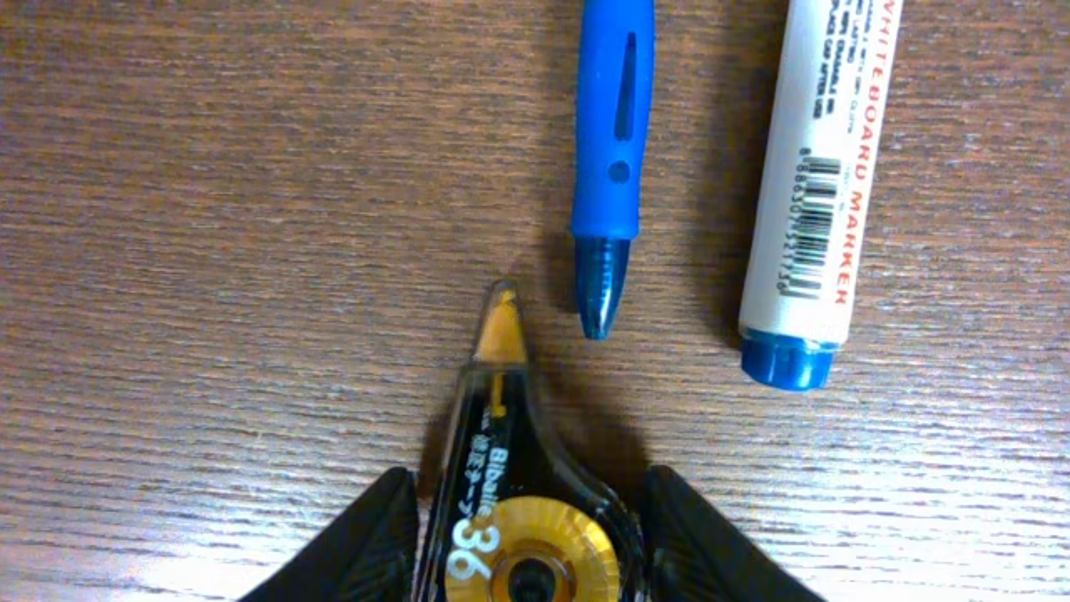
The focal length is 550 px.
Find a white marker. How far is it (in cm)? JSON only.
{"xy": [841, 32], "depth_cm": 7.7}
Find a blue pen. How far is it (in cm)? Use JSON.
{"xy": [614, 91], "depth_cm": 8.4}
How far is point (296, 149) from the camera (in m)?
0.098
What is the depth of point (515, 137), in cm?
9.7
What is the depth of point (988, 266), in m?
0.094
